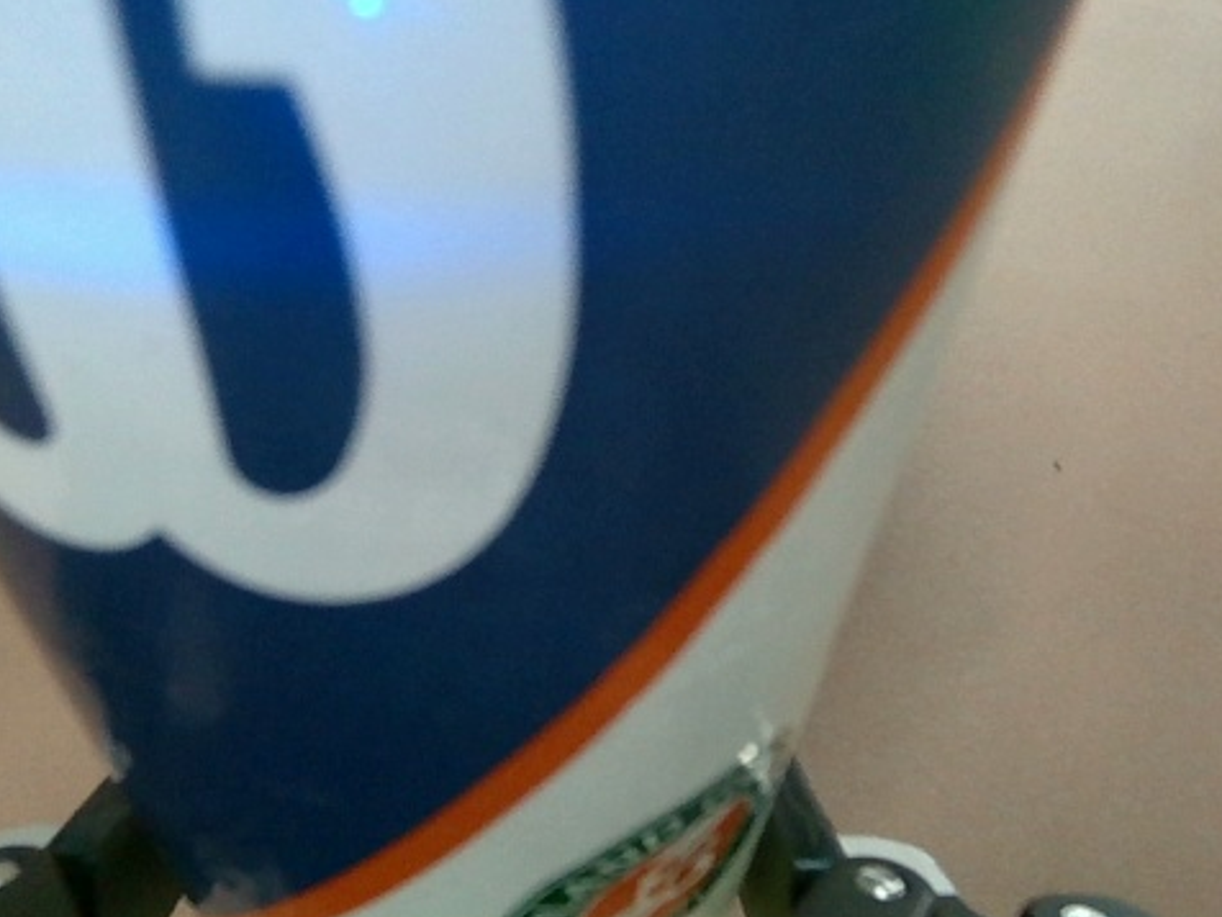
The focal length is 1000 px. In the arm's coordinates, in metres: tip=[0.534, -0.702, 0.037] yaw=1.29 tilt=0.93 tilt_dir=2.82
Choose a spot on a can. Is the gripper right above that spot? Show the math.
Can: pixel (476, 306)
Spot straight below the gripper: (469, 793)
Offset right in the image ≈ 0.002 m
Offset up in the image ≈ -0.014 m (measured parallel to the ground, though from here the point appears above the landing spot)
Image right, in the arm's axes = (cos(yaw), sin(yaw)) = (cos(1.29), sin(1.29)) = (0.277, 0.961)
Image up, in the arm's axes = (-sin(yaw), cos(yaw)) = (-0.961, 0.277)
Move = offset right * image right + offset up * image up = 0.002 * (0.277, 0.961) + (-0.014) * (-0.961, 0.277) = (0.014, -0.002) m
Goal = tip + move = (0.534, -0.702) + (0.014, -0.002) = (0.548, -0.704) m
Length of the move = sqrt(0.014^2 + (-0.002)^2) = 0.014 m
Lined up (within 0.02 m)? 0.014 < 0.02, so yes
